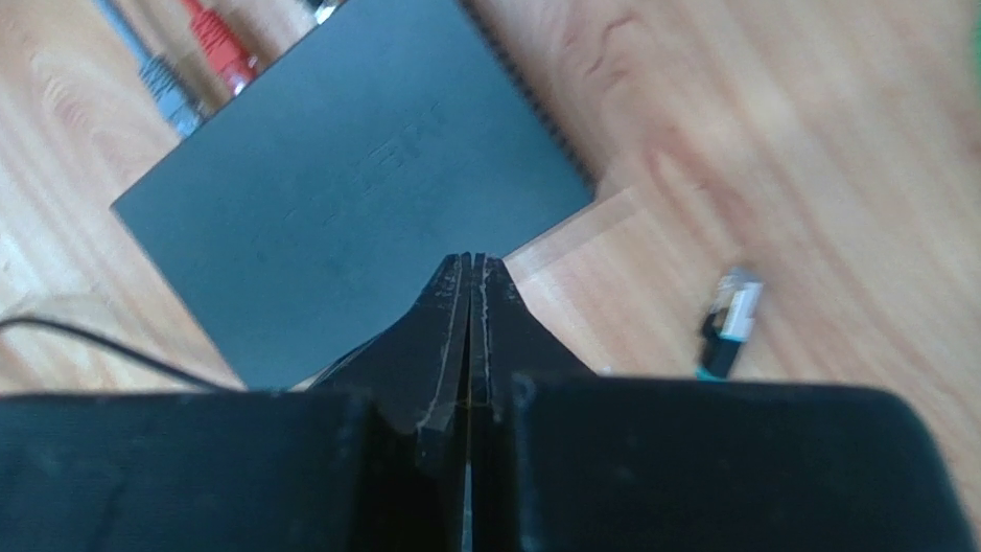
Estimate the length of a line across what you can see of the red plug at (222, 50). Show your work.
Real size ≈ 3.1 cm
Opposite edges: (194, 17), (249, 82)
Size in pixels = √((249 − 194)² + (82 − 17)²) = 85 px
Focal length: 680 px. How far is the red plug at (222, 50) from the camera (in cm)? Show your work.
Depth = focal length × real size ÷ size in pixels = 680 × 3.1 ÷ 85 = 24.8 cm
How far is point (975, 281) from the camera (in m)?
0.220
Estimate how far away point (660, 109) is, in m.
0.230
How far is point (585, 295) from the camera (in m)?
0.253
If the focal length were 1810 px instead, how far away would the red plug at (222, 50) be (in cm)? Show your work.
Depth = focal length × real size ÷ size in pixels = 1810 × 3.1 ÷ 85 = 66.0 cm
